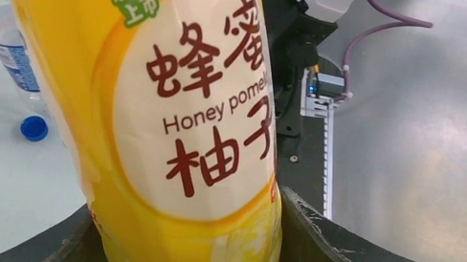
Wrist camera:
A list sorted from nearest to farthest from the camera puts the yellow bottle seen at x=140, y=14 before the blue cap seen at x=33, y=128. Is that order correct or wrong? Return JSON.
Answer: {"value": "correct"}
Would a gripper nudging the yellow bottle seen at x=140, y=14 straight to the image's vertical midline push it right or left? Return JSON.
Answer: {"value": "right"}
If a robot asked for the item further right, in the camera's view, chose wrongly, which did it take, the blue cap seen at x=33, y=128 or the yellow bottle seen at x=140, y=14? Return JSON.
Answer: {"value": "the blue cap"}
